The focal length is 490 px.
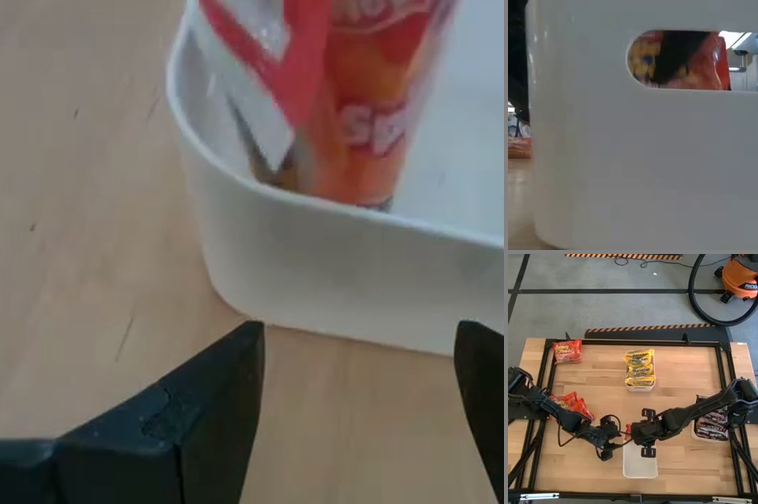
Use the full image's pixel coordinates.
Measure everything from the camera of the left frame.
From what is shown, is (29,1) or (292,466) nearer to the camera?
(292,466)

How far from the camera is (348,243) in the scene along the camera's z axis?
0.328ft

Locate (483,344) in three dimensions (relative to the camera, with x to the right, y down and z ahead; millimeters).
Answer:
(43, 17, 88)

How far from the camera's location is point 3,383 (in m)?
0.142

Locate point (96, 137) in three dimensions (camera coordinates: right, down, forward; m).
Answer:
(-0.054, -0.040, 0.181)

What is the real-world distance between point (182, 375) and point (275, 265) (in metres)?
0.042

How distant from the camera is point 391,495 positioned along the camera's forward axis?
0.138 metres

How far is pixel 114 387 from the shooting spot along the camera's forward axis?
5.67 inches

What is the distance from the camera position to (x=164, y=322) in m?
0.154

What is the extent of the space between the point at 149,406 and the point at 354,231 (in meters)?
0.050

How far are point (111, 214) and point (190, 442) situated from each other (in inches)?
4.62

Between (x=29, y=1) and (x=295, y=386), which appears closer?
(x=295, y=386)

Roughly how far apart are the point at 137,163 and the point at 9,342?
0.071m

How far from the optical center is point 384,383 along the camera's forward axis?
6.01 inches

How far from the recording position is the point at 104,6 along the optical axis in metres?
0.210

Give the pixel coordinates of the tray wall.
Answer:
(431, 280)

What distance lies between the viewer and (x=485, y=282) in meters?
0.104

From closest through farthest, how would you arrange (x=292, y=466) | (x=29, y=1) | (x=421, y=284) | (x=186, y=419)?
(x=186, y=419) → (x=421, y=284) → (x=292, y=466) → (x=29, y=1)
